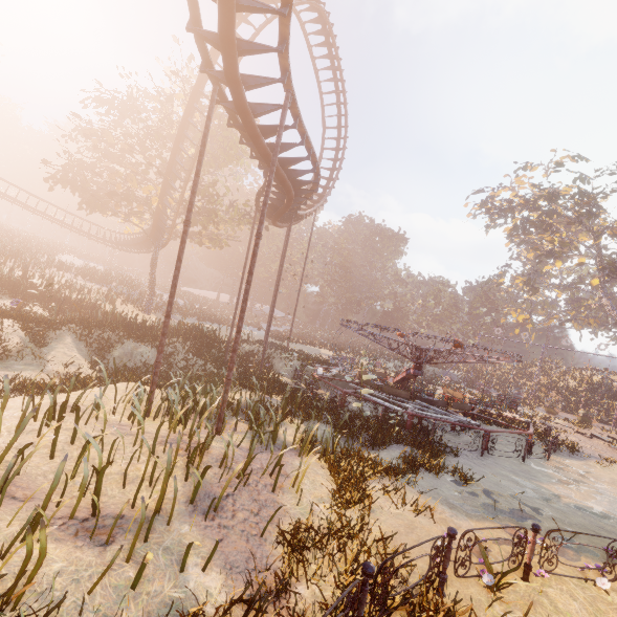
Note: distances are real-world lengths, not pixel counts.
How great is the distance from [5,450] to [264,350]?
47.6ft

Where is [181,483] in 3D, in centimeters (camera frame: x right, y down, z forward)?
(-238, 329, 616)

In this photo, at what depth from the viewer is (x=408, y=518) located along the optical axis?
7.18m

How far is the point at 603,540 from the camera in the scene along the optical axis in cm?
805

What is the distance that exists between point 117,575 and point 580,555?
355 inches

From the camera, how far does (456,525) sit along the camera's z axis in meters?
7.32

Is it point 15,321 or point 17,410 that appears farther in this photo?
point 15,321

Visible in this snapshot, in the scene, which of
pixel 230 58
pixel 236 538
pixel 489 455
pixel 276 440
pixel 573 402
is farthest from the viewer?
pixel 573 402

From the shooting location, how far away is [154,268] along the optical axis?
1158 inches

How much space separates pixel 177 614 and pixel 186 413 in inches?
205

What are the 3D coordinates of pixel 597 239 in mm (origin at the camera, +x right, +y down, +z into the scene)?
(32614, -7713, 38487)

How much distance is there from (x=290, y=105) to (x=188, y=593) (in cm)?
1054

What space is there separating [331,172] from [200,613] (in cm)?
3037

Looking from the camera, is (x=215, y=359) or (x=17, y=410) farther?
(x=215, y=359)

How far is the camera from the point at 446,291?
75262 millimetres

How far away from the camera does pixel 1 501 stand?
167 inches

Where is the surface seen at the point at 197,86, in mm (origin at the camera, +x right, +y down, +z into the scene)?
(-6504, -12933, 19942)

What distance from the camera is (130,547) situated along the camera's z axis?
416cm

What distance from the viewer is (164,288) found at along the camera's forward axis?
51992 mm

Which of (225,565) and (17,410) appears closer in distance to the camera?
(225,565)

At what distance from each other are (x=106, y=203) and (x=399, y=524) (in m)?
28.8

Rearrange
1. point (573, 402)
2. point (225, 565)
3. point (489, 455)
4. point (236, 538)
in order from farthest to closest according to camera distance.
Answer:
point (573, 402) → point (489, 455) → point (236, 538) → point (225, 565)

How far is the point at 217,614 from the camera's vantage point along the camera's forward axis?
403cm
